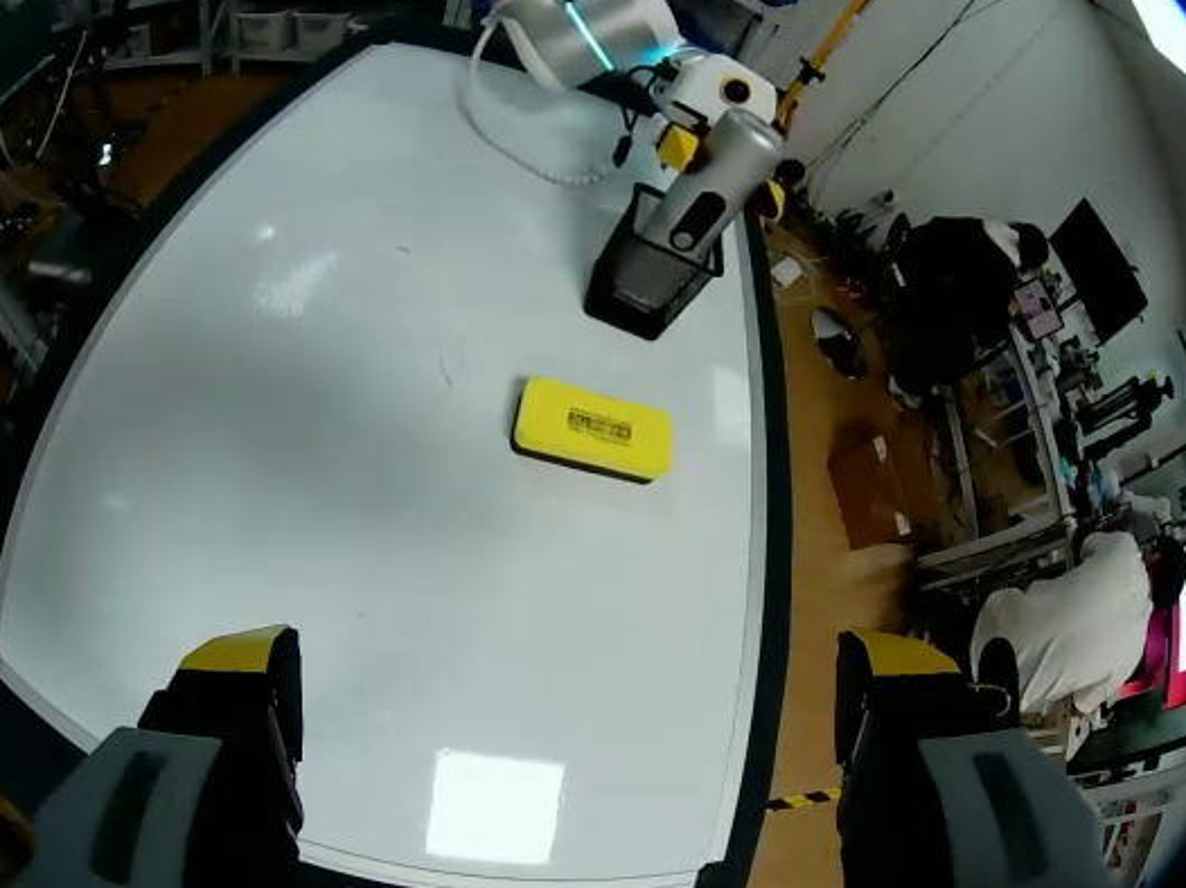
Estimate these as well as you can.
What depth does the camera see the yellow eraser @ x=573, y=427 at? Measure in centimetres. 31.6 cm from the camera.
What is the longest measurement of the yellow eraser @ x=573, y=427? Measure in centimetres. Estimated 10.9 cm.
